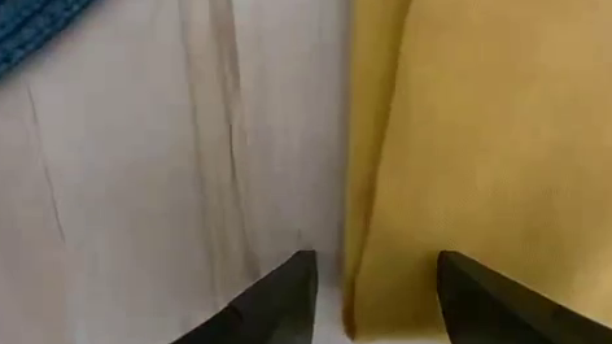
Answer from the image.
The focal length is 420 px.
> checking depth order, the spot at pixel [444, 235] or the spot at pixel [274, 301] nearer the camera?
the spot at pixel [274, 301]
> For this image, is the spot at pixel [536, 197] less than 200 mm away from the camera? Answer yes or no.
yes
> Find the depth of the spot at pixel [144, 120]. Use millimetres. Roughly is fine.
84 mm
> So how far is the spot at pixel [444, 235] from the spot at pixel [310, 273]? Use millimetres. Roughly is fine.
35 mm
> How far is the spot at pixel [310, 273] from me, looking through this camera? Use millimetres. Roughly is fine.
91 mm
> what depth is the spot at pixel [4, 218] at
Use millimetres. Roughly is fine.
84 mm
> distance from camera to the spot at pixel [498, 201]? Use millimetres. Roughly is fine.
99 mm
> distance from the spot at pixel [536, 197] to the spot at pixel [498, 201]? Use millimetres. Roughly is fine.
10 mm
